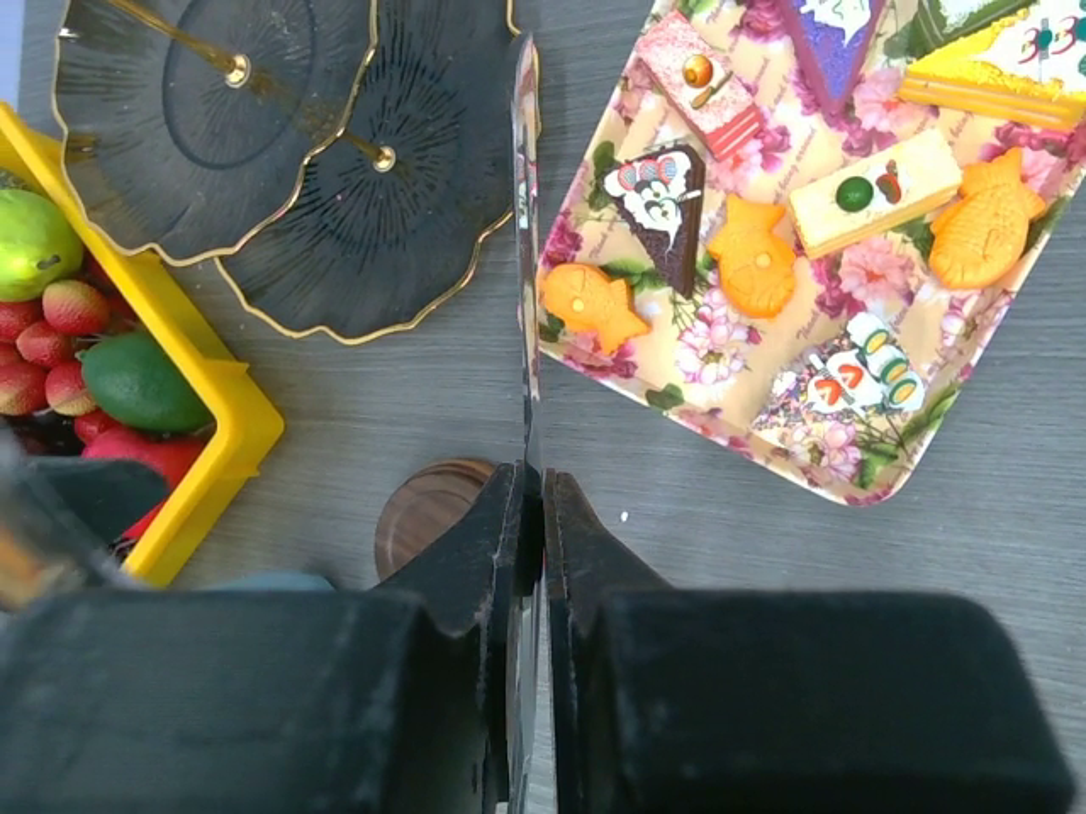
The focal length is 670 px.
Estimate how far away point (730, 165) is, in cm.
33.6
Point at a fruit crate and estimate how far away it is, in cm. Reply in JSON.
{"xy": [246, 419], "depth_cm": 41.1}
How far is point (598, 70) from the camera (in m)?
0.372
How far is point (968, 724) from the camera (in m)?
0.030
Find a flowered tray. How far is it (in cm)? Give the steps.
Pixel: (706, 365)
Edge pixels: (605, 113), (1002, 317)
Apparent size = √((1002 − 605)² + (317 − 113)²) = 446 px
Actual size ≈ 21.4 cm
Depth = focal length × actual size ÷ apparent size = 670 × 21.4 ÷ 446 = 32.1 cm
